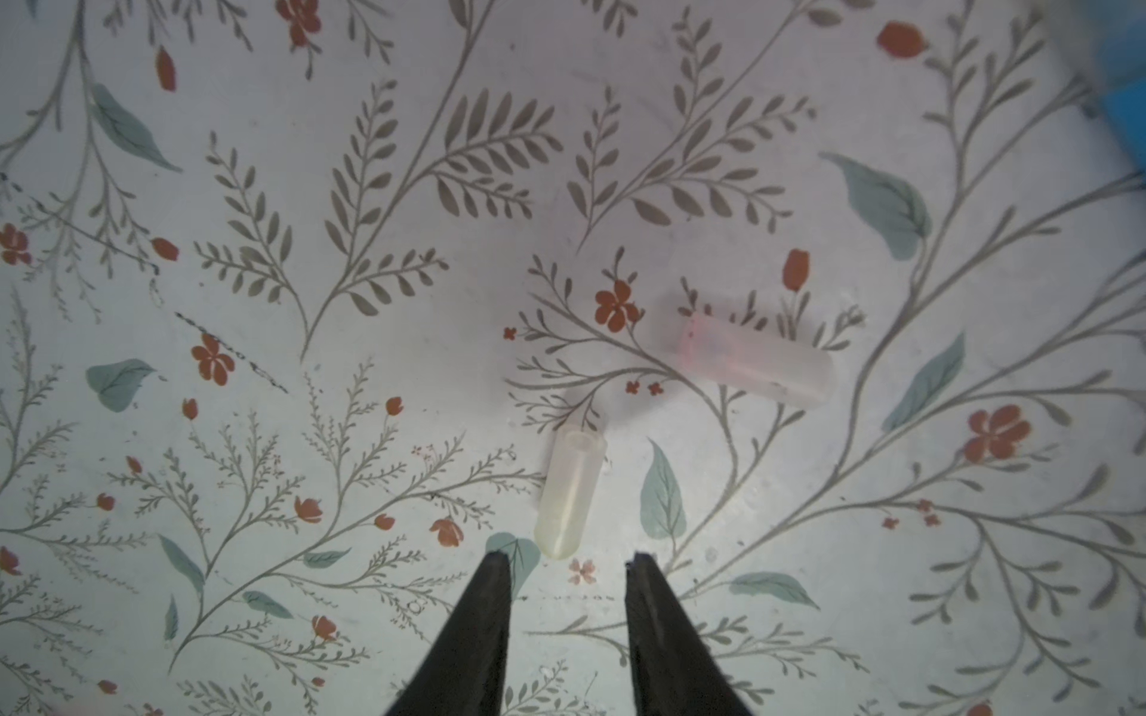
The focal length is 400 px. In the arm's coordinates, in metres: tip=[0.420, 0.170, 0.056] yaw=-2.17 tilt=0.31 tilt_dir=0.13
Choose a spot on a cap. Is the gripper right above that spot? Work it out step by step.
Cap: pixel (567, 496)
Where the gripper would land: (588, 486)
Gap right in the picture ≈ -0.007 m
Gap up in the picture ≈ -0.004 m
Picture right, in the arm's axes = (cos(yaw), sin(yaw)) = (cos(-2.17), sin(-2.17)) = (-0.564, -0.826)
Picture up, in the arm's axes = (-sin(yaw), cos(yaw)) = (0.826, -0.564)
Move = gap right × picture right + gap up × picture up = -0.007 × (-0.564, -0.826) + (-0.004) × (0.826, -0.564) = (0.001, 0.008) m
Target = tip + move = (0.420, 0.170) + (0.001, 0.008) = (0.421, 0.178) m
Length of the move = √(0.001² + 0.008²) = 0.008 m
Lined up (within 0.02 m)? 0.008 < 0.02, so yes
